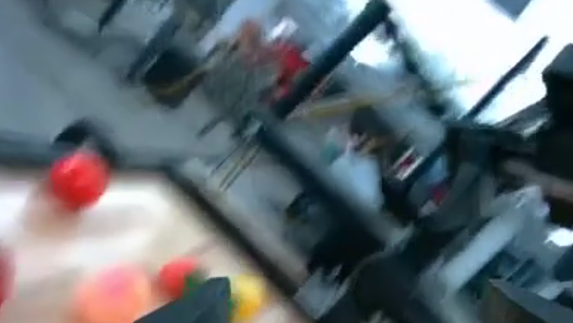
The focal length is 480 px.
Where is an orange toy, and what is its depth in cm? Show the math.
Pixel: (114, 300)
Endpoints: (75, 319), (146, 280)
Span in the image = sqrt((146 - 75)**2 + (319 - 280)**2) = 81 px
Actual span ~ 6.1 cm
Depth = focal length * actual span / span in the image = 480 * 6.1 / 81 = 36.1 cm
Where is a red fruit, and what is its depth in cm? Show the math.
Pixel: (79, 178)
Endpoints: (59, 199), (99, 158)
Span in the image = sqrt((99 - 59)**2 + (199 - 158)**2) = 57 px
Actual span ~ 5.7 cm
Depth = focal length * actual span / span in the image = 480 * 5.7 / 57 = 48.0 cm
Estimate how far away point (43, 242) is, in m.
0.40
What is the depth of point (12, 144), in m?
0.46
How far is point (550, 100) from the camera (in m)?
0.31
